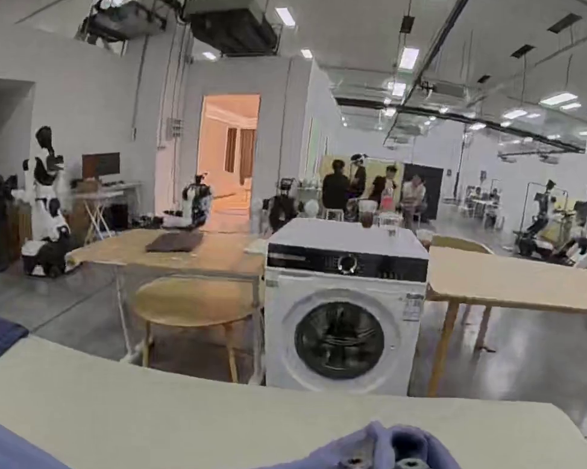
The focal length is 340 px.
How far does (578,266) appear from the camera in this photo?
2.884 metres

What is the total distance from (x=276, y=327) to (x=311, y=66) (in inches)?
219.31

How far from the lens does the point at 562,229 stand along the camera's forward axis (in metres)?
4.835

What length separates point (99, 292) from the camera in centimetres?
288.7

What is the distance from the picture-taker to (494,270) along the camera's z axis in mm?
1398

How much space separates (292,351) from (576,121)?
772.5 cm

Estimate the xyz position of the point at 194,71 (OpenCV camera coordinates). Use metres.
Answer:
(-1.962, -3.033, 5.968)

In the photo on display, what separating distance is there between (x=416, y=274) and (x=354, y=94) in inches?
281.75

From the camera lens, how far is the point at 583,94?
16.312ft

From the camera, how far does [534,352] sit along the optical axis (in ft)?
6.424

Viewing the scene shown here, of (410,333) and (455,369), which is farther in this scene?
(455,369)

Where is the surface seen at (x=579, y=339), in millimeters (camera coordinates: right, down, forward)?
(2410, 829, 2097)

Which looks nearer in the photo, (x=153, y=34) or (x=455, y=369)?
(x=455, y=369)

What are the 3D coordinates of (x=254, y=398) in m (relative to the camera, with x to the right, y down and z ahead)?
(-0.112, 0.393, 0.776)

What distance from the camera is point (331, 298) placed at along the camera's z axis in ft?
3.908

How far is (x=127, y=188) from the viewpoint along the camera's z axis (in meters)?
5.338

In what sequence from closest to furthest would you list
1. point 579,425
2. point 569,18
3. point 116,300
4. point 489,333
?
1. point 579,425
2. point 489,333
3. point 116,300
4. point 569,18

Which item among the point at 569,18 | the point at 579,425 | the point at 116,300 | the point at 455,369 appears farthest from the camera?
the point at 569,18

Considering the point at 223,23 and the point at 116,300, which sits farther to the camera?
the point at 223,23

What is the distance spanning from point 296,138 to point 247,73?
1.548 metres

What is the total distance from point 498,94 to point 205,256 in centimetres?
744.0

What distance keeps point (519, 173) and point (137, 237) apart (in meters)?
6.795

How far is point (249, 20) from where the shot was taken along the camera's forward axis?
456.4 cm
